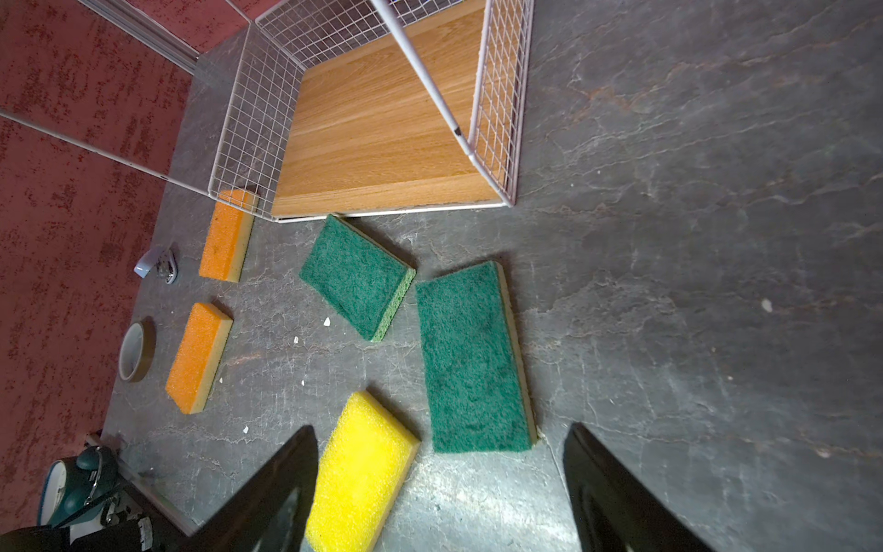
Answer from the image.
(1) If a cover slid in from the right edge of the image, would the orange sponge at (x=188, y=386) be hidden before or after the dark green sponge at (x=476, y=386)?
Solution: after
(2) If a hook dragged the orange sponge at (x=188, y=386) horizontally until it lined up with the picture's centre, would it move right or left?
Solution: right
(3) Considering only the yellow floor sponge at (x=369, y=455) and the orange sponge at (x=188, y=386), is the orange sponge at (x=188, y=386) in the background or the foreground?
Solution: the background
